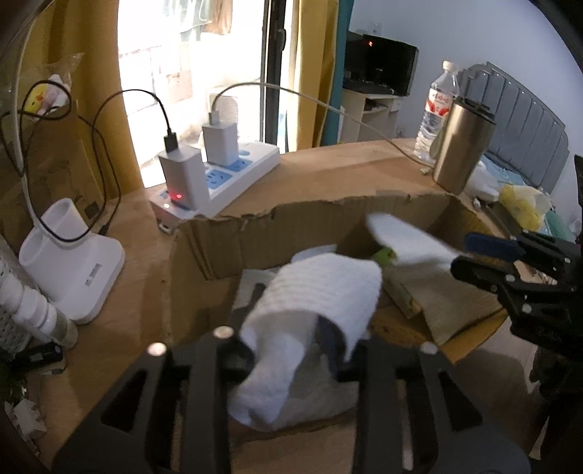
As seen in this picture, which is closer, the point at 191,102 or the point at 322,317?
the point at 322,317

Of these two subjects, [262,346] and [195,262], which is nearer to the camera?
[262,346]

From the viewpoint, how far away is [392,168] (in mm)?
349

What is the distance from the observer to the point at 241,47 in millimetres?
1018

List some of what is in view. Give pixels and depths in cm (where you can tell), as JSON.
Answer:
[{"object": "white waffle-weave cloth", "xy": [321, 292], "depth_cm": 7.8}, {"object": "open cardboard box", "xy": [226, 241], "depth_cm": 15.4}, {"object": "water bottle", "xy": [437, 109]}, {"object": "white power strip", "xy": [219, 175], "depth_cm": 25.3}]

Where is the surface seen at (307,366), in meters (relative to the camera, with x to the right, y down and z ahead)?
(0.007, 0.051, 0.077)

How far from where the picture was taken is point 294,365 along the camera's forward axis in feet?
0.23

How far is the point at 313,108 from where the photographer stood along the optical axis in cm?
81.5

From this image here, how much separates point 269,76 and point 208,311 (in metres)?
1.13

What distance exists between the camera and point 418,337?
150mm

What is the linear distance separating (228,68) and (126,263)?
1.51 m

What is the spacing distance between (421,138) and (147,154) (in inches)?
80.96

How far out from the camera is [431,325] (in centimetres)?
14.5

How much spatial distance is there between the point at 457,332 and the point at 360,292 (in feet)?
0.44

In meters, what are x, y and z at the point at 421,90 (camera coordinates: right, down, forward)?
(1.144, -1.265, 1.381)

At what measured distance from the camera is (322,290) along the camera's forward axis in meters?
0.08

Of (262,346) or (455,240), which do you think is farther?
(455,240)

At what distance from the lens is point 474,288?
0.13 meters
